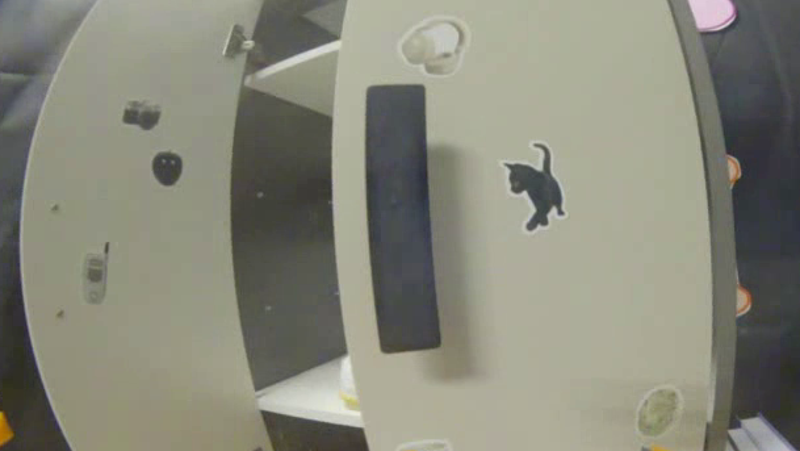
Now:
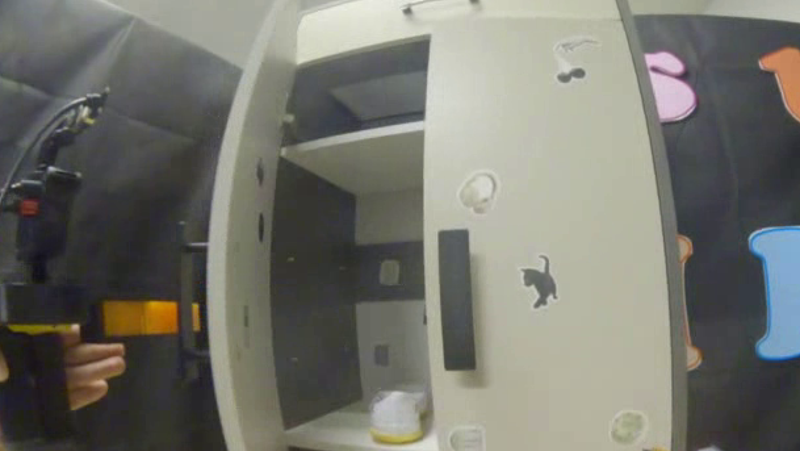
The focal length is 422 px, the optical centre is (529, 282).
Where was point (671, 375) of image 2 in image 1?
[713, 324]
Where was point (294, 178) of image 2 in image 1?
[262, 107]
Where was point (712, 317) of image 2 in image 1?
[764, 254]
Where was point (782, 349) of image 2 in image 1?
out of view
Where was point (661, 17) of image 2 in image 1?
out of view
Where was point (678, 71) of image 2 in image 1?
out of view
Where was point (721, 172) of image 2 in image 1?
[772, 88]
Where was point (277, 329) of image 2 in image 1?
[241, 277]
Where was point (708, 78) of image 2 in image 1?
out of view
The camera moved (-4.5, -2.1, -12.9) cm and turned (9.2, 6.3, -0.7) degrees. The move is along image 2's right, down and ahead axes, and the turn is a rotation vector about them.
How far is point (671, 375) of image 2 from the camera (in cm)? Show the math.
In image 1: (713, 324)
Lens distortion: too large to triangulate
Estimated depth ≈ 42.8 cm
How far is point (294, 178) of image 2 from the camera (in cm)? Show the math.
In image 1: (262, 107)
Lens distortion: too large to triangulate
Estimated depth ≈ 58.2 cm
